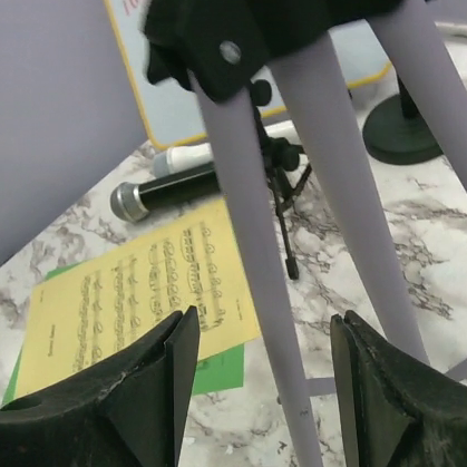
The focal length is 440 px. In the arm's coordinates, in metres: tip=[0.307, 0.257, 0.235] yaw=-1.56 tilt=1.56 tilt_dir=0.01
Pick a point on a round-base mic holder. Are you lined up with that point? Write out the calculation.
Round-base mic holder: pixel (398, 138)
Going straight down, the gripper lands at: (267, 322)
Offset right in the image ≈ 0.074 m
Offset up in the image ≈ 0.321 m
Image right, in the arm's axes = (cos(yaw), sin(yaw)) = (cos(-1.56), sin(-1.56)) = (0.011, -1.000)
Image up, in the arm's axes = (-sin(yaw), cos(yaw)) = (1.000, 0.011)
Move = offset right · image right + offset up · image up = 0.074 · (0.011, -1.000) + 0.321 · (1.000, 0.011) = (0.322, -0.070) m
Target = tip + move = (0.307, 0.257) + (0.322, -0.070) = (0.629, 0.187) m
Length of the move = √(0.322² + (-0.070)²) = 0.330 m
Lined up (within 0.02 m)? 0.330 ≥ 0.02, so no
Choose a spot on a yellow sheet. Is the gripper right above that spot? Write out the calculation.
Yellow sheet: pixel (91, 311)
Going straight down, the gripper lands at: (267, 322)
Offset right in the image ≈ -0.307 m
Offset up in the image ≈ 0.206 m
Image right, in the arm's axes = (cos(yaw), sin(yaw)) = (cos(-1.56), sin(-1.56)) = (0.011, -1.000)
Image up, in the arm's axes = (-sin(yaw), cos(yaw)) = (1.000, 0.011)
Move = offset right · image right + offset up · image up = -0.307 · (0.011, -1.000) + 0.206 · (1.000, 0.011) = (0.203, 0.309) m
Target = tip + move = (0.307, 0.257) + (0.203, 0.309) = (0.510, 0.566) m
Length of the move = √(0.203² + 0.309²) = 0.370 m
Lined up (within 0.02 m)? 0.370 ≥ 0.02, so no
